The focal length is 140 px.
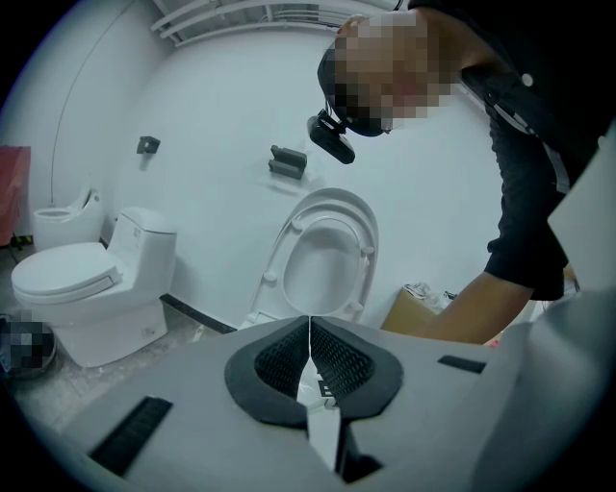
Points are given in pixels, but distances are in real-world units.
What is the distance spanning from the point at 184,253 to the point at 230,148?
2.278ft

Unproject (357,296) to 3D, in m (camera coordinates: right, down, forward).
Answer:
(0.165, 0.176, 0.468)

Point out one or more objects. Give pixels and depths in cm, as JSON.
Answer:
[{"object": "raised seat", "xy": [327, 255], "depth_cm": 53.0}]

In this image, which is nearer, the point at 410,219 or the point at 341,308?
the point at 341,308

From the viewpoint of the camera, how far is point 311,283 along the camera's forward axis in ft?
1.731

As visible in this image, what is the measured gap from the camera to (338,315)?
46.0 centimetres

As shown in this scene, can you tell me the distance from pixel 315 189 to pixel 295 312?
0.556m

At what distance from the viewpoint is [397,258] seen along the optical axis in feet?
2.418

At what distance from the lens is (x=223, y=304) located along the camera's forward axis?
0.786m

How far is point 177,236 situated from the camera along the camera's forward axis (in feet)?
2.426

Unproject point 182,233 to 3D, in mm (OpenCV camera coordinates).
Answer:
(-791, -70, 737)

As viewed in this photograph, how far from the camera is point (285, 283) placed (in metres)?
0.492

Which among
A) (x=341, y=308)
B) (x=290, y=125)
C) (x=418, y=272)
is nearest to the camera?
(x=341, y=308)

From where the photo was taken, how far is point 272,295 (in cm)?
47.2

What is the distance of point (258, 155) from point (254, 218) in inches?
13.61

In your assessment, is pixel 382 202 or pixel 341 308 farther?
pixel 382 202

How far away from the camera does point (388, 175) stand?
67.5cm

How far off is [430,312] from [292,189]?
91.0cm
